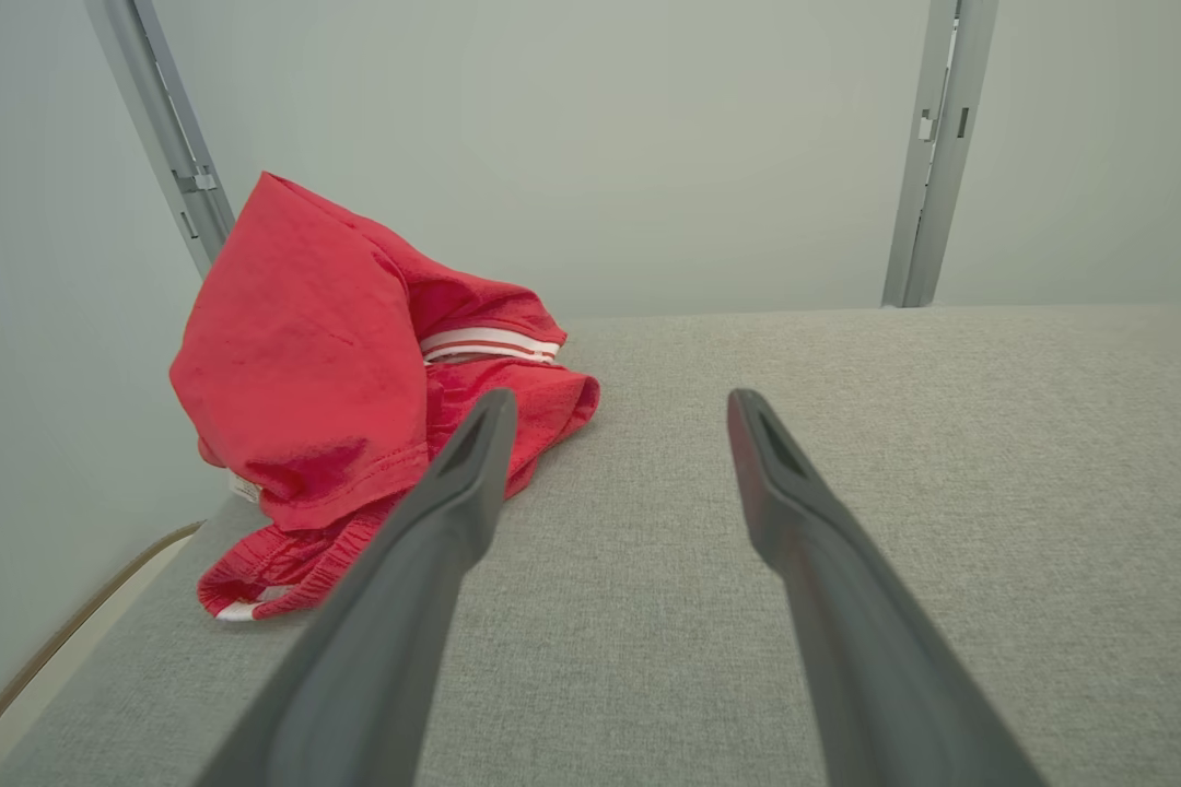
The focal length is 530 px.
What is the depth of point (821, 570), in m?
0.070
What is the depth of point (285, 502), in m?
0.258
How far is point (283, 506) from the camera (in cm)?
25.6
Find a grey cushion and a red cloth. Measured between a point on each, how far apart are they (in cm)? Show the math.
Grey cushion: at (1052, 446), depth ≈ 28.8 cm
Red cloth: at (323, 400), depth ≈ 26.0 cm
Gap in the image plane ≈ 38.9 cm
Depth gap = 28.8 - 26.0 = 2.8 cm
Straight-line distance = √(gap in the image plane² + depth gap²) = √(38.9² + 2.8²) = 39.0 cm
